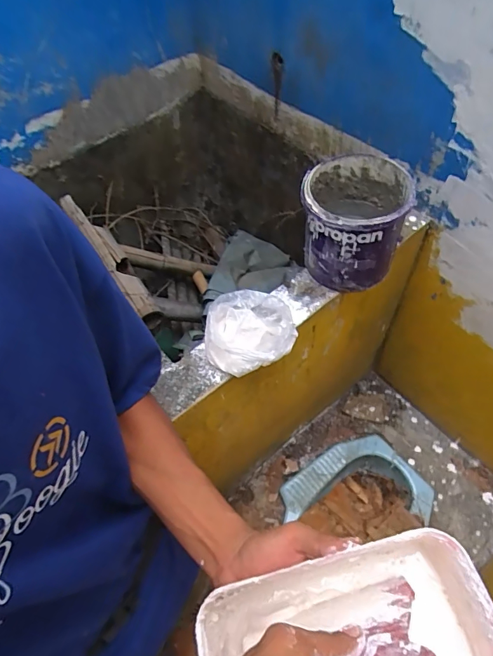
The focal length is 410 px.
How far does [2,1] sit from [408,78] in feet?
2.743

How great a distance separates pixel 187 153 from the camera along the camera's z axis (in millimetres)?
1377

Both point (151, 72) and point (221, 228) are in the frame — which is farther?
point (221, 228)

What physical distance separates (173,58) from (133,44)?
0.398 ft

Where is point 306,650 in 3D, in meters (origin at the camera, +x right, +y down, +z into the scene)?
(0.033, 0.175, 0.224)

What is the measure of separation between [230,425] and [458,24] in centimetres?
82.7

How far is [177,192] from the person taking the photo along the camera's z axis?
145.3 cm

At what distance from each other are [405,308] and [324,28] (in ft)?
2.342

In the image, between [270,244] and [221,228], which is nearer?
[270,244]

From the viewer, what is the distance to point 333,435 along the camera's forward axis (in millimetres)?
1386

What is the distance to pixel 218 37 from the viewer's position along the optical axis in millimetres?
1090

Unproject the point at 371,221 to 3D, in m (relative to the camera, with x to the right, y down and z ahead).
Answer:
(0.199, -0.169, 0.657)

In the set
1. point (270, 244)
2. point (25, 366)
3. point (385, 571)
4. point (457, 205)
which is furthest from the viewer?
point (270, 244)

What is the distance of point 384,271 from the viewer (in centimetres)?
79.1

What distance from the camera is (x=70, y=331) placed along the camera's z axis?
271mm

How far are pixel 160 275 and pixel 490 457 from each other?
1198 millimetres

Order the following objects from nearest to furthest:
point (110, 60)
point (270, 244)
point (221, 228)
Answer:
point (110, 60) < point (270, 244) < point (221, 228)

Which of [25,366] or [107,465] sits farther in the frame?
[107,465]

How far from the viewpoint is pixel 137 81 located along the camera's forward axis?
112.5 cm

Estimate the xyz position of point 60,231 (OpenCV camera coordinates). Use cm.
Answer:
(-11.7, -6.1, 26.2)

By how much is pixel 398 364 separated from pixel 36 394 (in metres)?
1.282

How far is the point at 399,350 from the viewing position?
132.6cm

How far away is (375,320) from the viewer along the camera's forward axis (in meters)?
1.147
